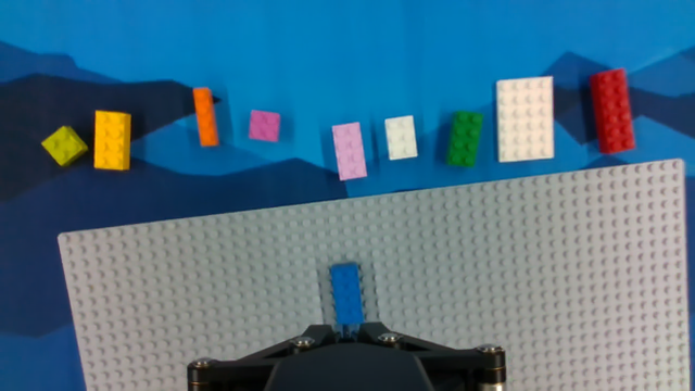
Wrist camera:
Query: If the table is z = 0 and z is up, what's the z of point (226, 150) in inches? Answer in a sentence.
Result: Its height is 0.0 inches.
